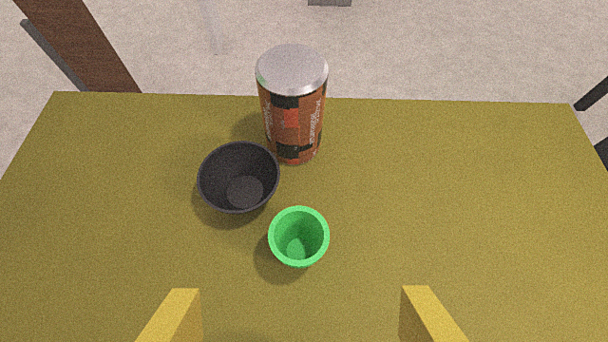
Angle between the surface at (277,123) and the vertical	0 deg
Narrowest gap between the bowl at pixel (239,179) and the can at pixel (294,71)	1.2 cm
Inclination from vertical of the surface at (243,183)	90 deg
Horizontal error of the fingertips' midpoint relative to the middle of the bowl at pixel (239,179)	14.6 cm
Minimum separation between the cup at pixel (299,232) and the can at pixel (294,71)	7.4 cm
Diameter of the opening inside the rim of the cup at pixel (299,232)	4.3 cm
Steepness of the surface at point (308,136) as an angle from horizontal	90 deg
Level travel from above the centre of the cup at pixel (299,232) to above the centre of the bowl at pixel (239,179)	8.9 cm
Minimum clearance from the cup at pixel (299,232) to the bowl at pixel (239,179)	2.3 cm
